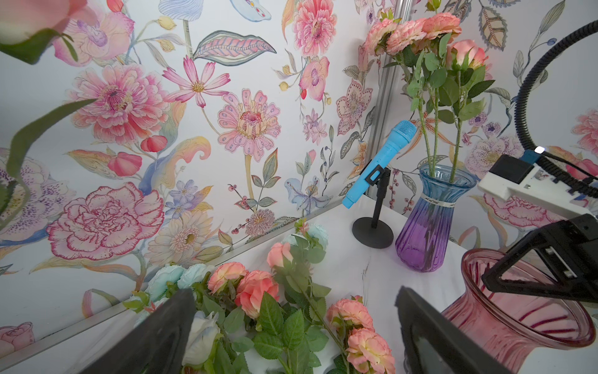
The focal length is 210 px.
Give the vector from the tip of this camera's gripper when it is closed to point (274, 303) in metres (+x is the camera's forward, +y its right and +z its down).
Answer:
(0.233, -0.034, 0.127)

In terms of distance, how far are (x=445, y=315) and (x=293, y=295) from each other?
0.763 feet

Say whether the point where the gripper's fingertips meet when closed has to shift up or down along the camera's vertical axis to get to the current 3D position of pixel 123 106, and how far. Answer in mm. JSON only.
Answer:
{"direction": "up", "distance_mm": 159}

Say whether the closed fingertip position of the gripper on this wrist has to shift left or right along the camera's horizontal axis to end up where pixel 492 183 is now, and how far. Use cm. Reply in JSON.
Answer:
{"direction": "right", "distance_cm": 22.9}

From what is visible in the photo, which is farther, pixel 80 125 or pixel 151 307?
pixel 151 307

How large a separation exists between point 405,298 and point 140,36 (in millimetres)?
422

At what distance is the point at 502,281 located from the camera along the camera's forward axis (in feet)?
0.744

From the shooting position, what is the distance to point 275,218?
1.988 ft

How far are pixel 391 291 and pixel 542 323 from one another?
0.270m

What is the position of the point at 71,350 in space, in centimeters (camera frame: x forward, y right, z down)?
(33.5, -36.1, 25.2)

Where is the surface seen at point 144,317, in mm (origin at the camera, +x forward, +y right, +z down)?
(318, -230, 192)

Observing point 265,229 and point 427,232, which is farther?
point 265,229

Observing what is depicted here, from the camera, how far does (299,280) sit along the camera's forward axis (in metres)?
0.406

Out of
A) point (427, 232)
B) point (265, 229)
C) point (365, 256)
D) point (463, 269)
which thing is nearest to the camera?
point (463, 269)

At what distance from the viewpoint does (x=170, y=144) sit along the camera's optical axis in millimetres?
374

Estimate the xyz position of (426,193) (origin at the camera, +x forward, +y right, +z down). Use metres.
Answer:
(0.447, 0.278, 0.021)

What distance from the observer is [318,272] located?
1.575ft

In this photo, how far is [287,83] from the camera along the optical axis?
0.477 m

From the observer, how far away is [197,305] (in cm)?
36.0

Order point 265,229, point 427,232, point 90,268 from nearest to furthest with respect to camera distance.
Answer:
point 90,268 → point 427,232 → point 265,229

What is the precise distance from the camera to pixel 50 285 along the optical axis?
0.343m

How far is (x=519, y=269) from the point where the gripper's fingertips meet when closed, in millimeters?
276

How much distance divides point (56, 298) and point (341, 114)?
713mm

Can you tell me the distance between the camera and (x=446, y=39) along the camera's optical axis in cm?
43.4

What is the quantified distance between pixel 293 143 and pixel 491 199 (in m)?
0.546

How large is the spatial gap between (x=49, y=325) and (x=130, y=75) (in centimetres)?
42.5
